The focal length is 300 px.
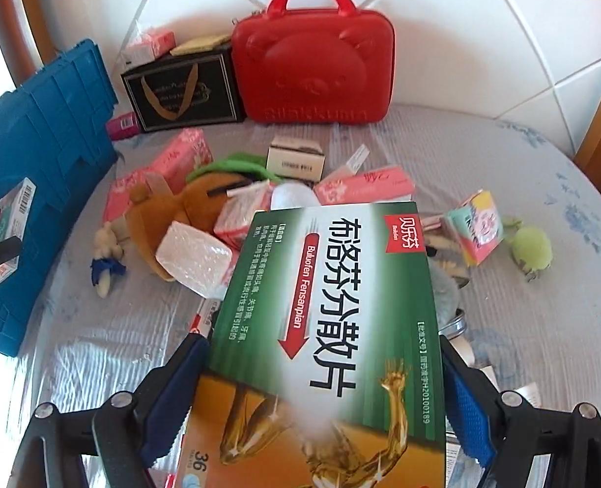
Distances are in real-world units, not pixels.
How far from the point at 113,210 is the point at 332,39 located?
464mm

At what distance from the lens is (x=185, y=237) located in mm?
283

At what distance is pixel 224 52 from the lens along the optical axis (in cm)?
50.1

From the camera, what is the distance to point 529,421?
0.053 m

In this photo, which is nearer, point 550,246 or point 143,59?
point 550,246

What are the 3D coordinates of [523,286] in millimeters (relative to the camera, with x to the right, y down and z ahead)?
(314, 57, 337)

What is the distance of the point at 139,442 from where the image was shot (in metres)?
0.057

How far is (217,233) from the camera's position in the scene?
318 mm

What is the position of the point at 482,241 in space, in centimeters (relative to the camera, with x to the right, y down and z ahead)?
(23.3, -0.6, 33.7)

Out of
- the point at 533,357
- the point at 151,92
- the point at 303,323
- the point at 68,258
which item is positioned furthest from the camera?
the point at 151,92

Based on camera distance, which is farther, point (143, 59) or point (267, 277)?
point (143, 59)

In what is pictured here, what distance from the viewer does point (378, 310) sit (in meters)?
0.105

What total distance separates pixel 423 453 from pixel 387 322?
48 millimetres

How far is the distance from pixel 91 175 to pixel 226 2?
0.476 m

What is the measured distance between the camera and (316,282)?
118mm

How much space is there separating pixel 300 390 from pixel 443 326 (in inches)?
9.06

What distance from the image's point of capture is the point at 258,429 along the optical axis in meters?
0.082
